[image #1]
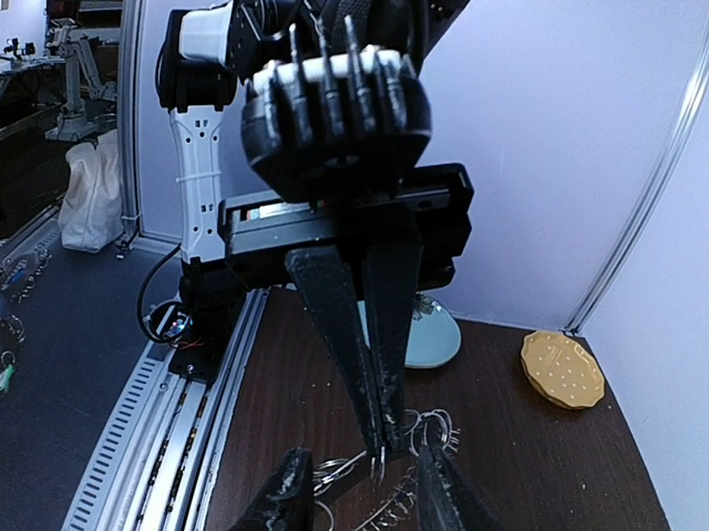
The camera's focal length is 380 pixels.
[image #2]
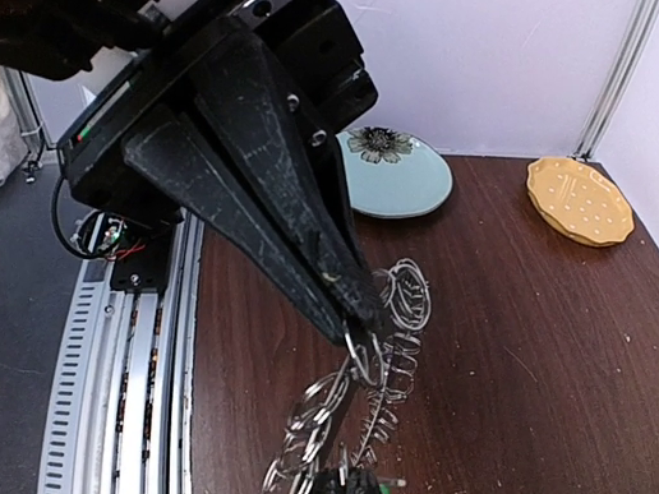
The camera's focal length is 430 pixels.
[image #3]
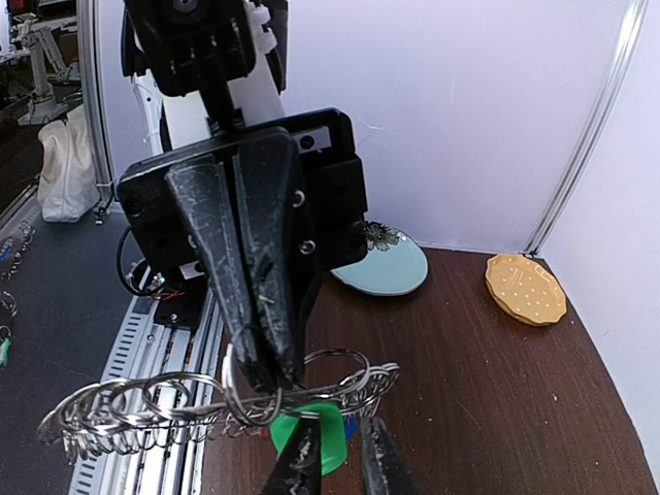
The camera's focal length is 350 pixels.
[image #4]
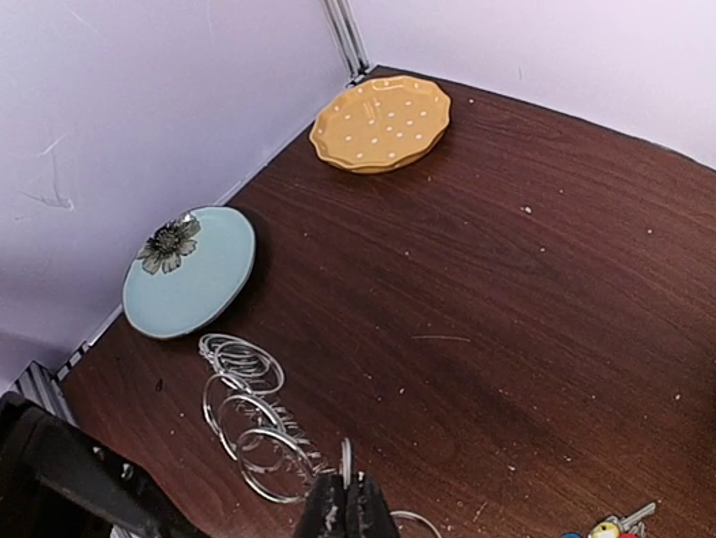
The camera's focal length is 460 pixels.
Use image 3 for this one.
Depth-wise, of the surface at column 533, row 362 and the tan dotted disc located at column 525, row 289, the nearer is the surface at column 533, row 362.
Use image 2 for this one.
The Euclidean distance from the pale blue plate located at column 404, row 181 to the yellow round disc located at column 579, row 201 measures 29 cm.
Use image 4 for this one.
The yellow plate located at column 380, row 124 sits 61 cm from the camera.
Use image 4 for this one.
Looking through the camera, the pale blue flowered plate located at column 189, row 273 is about 56 cm away.
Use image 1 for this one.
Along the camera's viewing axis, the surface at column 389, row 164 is 8 cm out.
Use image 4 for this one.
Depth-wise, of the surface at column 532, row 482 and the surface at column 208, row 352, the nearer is the surface at column 532, row 482.
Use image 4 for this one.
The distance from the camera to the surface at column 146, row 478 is 16 cm.
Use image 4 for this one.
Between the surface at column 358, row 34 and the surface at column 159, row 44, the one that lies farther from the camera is the surface at column 358, row 34.
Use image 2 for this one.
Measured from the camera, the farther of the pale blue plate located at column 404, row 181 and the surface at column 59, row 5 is the pale blue plate located at column 404, row 181.
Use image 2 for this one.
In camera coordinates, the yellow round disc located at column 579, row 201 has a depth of 61 cm.
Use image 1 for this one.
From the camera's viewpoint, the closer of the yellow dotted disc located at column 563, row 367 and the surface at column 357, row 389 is the surface at column 357, row 389.
